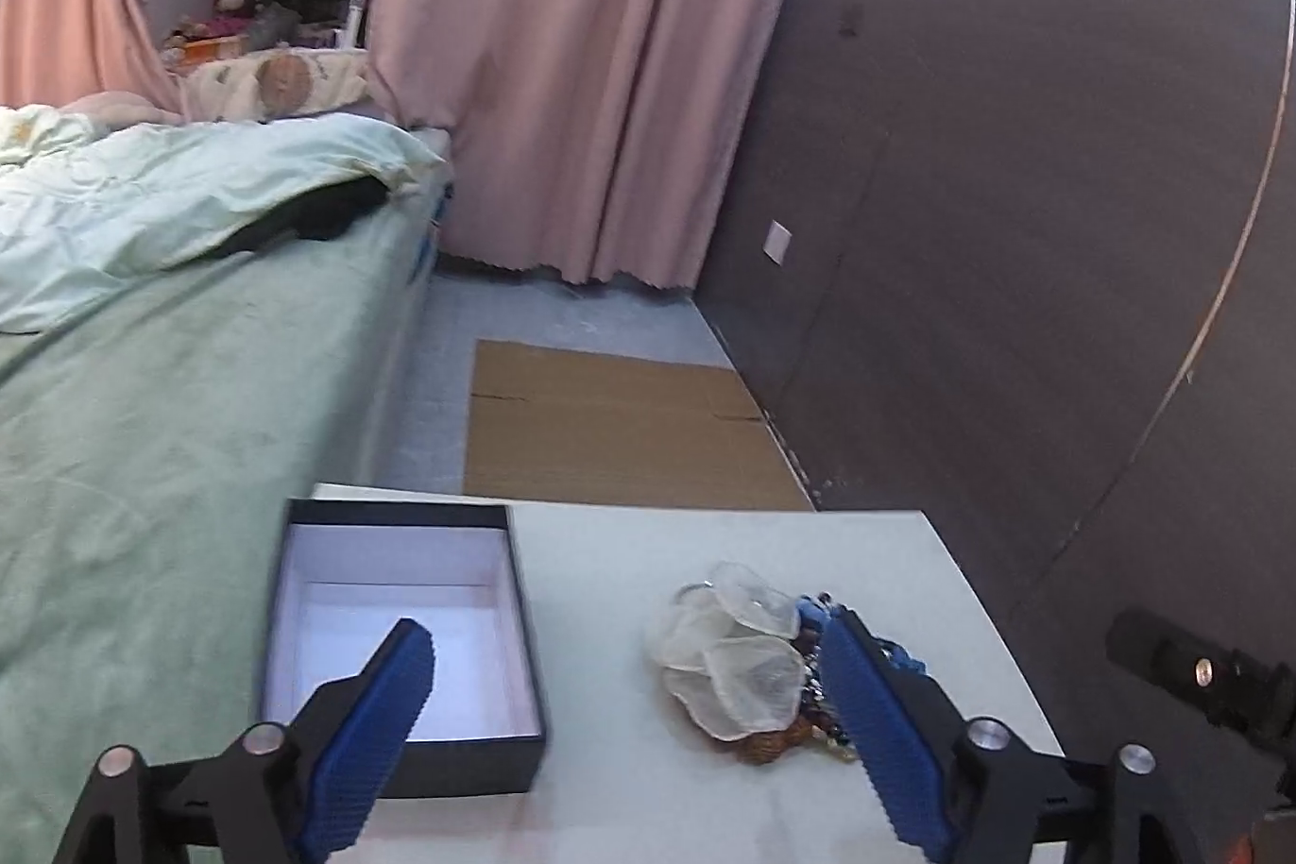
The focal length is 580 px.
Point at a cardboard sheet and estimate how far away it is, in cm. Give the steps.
Position in the image: (563, 426)
Opposite edges: (470, 417), (775, 442)
Size in pixels = sqrt((775 - 470)^2 + (442 - 417)^2) = 306 px
True size: about 69.1 cm
Depth = focal length * true size / size in pixels = 580 * 69.1 / 306 = 131.0 cm
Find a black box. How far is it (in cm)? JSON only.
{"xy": [358, 567], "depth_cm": 26.3}
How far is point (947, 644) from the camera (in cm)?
33.3
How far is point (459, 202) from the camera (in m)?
1.486
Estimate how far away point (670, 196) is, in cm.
156.1
